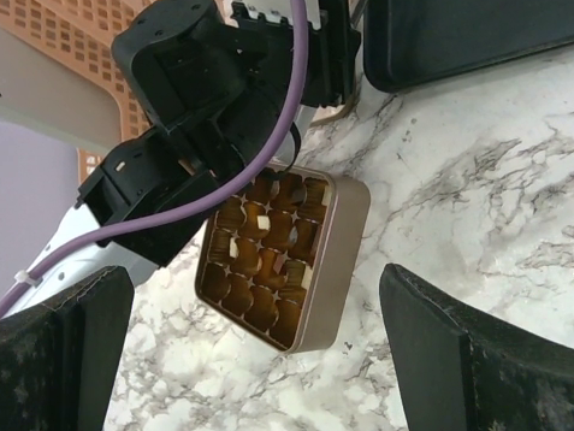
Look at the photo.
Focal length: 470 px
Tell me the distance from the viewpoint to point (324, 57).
Roughly 14.5 inches from the viewpoint.
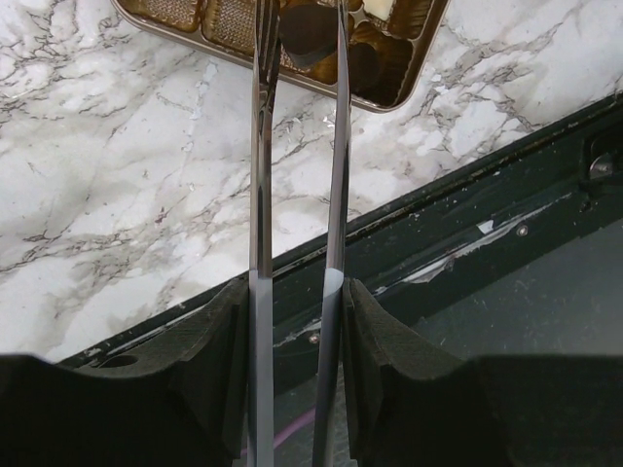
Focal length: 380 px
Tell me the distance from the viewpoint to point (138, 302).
Roughly 12.6 inches from the viewpoint.
